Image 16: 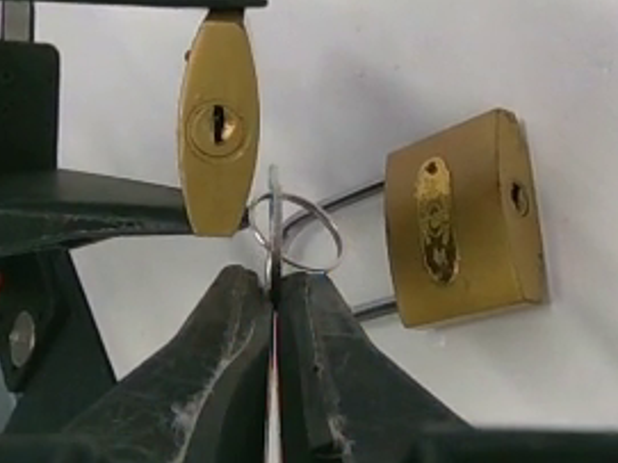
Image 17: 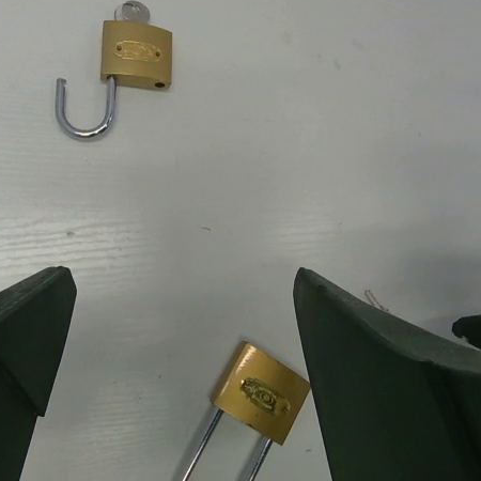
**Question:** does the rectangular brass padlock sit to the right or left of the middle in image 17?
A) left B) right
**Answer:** A

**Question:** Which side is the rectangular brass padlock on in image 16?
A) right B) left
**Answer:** A

